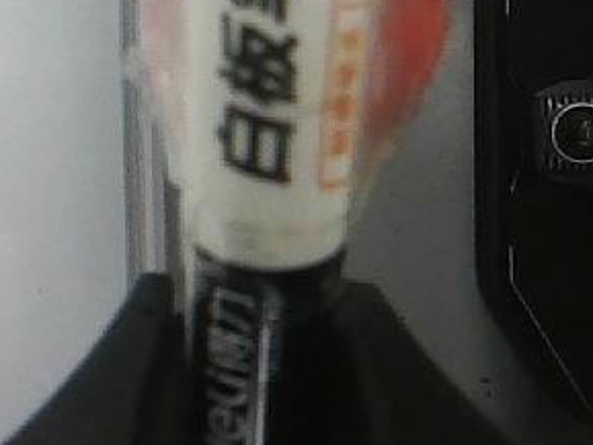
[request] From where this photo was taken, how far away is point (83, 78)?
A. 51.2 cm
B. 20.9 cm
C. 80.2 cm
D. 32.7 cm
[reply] D.
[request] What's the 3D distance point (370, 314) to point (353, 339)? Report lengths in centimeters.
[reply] 0.7 cm
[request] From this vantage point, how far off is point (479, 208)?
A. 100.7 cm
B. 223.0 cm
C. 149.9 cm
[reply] A.
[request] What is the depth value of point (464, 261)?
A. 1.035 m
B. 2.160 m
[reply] A.
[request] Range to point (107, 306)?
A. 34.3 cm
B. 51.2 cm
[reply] A.
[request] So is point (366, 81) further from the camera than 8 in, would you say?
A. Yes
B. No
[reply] B.
